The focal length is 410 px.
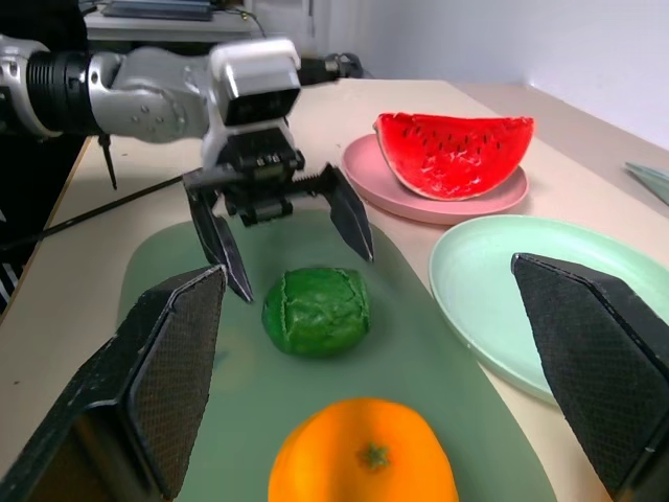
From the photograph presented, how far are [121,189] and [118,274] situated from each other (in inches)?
5.05

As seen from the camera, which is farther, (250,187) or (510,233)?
(510,233)

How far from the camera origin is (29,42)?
0.936 feet

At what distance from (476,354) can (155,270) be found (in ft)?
0.74

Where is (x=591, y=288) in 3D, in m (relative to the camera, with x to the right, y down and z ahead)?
(0.048, 0.007, 0.074)

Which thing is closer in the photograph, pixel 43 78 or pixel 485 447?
pixel 485 447

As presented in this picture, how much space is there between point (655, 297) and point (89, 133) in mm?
445

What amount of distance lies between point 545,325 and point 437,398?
15.6 centimetres

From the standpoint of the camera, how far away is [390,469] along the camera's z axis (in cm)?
15.2

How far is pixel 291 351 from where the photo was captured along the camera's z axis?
233mm

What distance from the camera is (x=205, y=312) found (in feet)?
0.28

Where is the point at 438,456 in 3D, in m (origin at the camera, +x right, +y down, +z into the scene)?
(0.044, 0.082, 0.163)

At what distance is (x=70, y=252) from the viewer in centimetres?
30.6

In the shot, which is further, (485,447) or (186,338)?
(485,447)

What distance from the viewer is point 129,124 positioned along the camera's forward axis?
0.29m

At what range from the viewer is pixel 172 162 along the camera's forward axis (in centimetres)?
43.4

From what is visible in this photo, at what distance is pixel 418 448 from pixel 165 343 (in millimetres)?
129

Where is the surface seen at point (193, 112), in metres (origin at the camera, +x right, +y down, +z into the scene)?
(-0.097, -0.099, 0.295)

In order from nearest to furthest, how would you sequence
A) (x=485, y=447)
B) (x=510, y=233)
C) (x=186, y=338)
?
1. (x=186, y=338)
2. (x=485, y=447)
3. (x=510, y=233)

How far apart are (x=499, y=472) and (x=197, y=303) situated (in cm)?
18.7

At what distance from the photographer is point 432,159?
414 mm

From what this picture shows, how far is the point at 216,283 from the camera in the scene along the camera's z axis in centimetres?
9.3

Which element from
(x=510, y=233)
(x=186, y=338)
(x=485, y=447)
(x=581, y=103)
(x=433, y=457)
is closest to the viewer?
(x=186, y=338)
